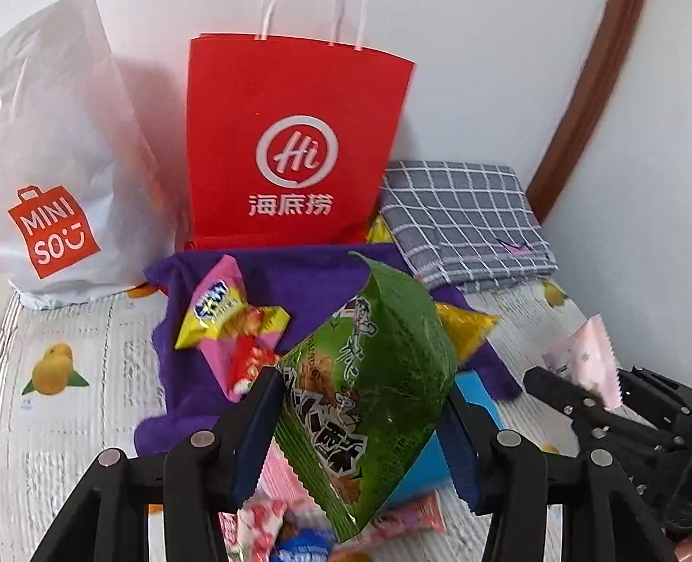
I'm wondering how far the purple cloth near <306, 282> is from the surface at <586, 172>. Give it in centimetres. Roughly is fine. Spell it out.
sixty-four centimetres
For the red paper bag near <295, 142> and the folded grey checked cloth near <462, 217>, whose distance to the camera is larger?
the folded grey checked cloth
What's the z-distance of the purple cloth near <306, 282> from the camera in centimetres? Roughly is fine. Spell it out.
forty centimetres
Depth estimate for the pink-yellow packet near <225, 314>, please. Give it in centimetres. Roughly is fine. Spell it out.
twenty-seven centimetres
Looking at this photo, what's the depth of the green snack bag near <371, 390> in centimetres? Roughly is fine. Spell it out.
nine centimetres
